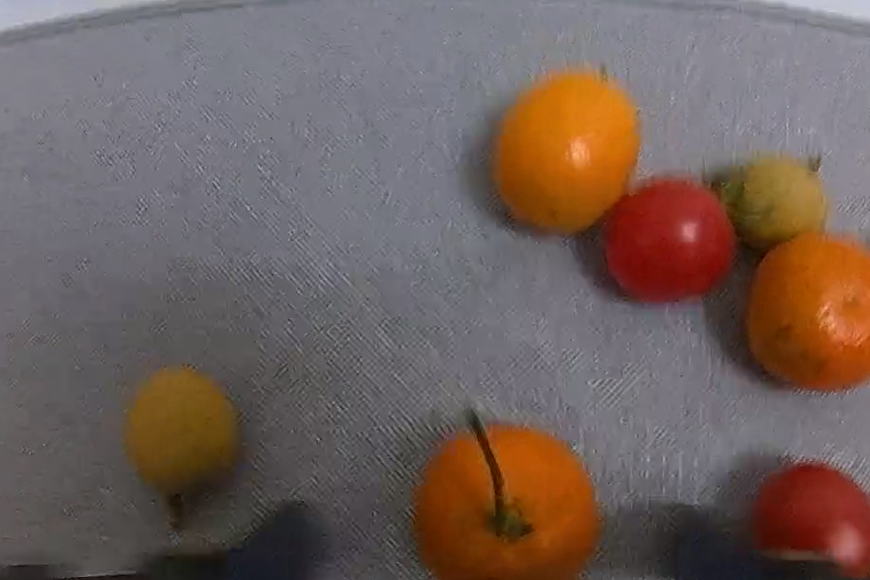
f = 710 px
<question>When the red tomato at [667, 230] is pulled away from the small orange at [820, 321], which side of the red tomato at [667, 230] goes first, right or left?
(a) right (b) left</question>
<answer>(b)</answer>
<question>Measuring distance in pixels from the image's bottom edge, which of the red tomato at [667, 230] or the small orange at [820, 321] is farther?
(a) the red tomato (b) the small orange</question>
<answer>(a)</answer>
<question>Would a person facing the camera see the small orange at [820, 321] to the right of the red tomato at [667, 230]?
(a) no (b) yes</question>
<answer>(a)</answer>
